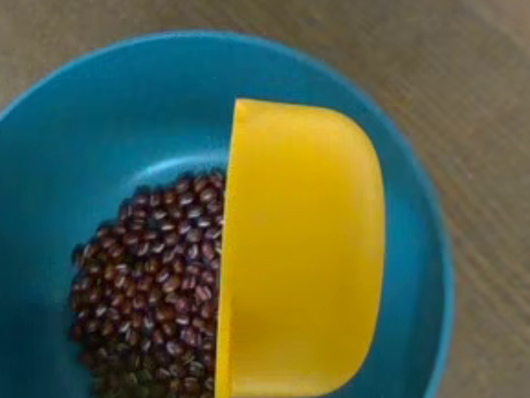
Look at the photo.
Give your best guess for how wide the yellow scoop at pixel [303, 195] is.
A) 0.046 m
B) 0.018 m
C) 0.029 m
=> C) 0.029 m
